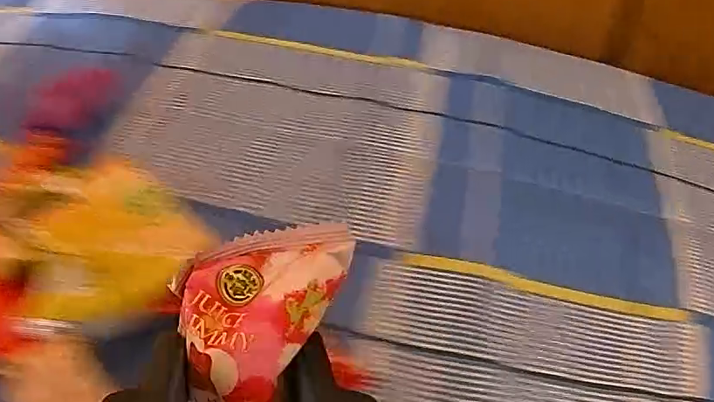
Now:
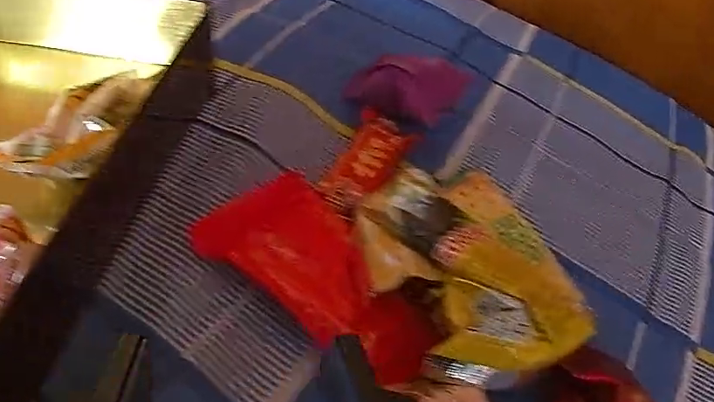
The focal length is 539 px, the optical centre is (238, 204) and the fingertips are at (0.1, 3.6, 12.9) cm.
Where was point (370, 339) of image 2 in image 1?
[0, 319]
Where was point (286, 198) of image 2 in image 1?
out of view
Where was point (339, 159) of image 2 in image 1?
[0, 182]
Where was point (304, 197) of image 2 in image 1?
out of view
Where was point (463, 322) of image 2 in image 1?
[47, 287]
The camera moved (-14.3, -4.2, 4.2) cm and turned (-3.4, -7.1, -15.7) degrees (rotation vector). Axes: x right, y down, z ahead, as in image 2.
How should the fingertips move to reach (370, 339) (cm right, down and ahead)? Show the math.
Match in image 1: (0, 319)
Lens distortion: too large to triangulate
Depth: about 19.9 cm
Right of the camera: about 5.1 cm
Down from the camera: about 5.2 cm
From the fingertips = (right, down, depth) - fingertips = (5.1, 5.2, 19.9) - (0.1, 3.6, 12.9) = (5.0, 1.6, 7.0) cm
Between the fingers? no
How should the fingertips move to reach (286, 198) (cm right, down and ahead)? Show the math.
Match in image 1: out of view, so can't triangulate
Depth: about 23.8 cm
Right of the camera = (x - centre x) * depth / focal length = (286 - 238) * 23.8 / 539 = 2.1 cm
Down from the camera = (y - centre y) * depth / focal length = (198 - 204) * 23.8 / 539 = -0.3 cm
From the fingertips = (right, down, depth) - fingertips = (2.1, -0.3, 23.8) - (0.1, 3.6, 12.9) = (2.0, -3.9, 10.9) cm
Between the fingers? no
